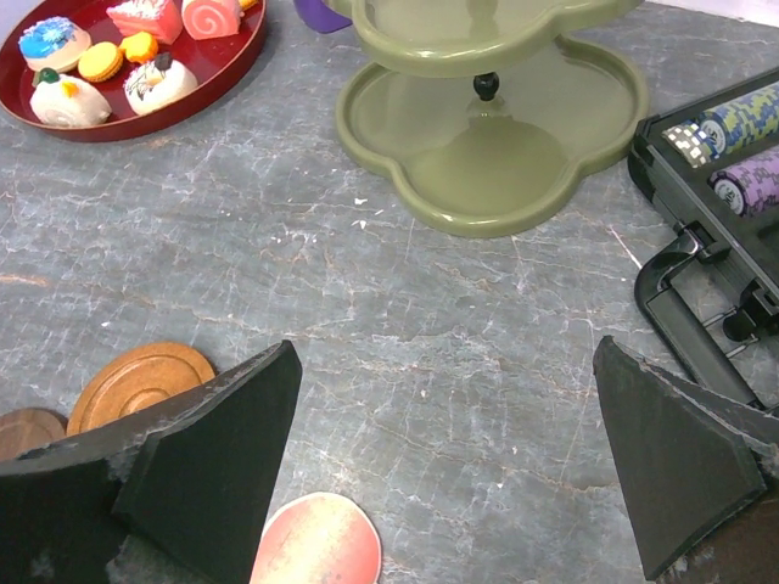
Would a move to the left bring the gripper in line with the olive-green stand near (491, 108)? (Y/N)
N.
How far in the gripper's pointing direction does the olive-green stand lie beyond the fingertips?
Around 354 mm.
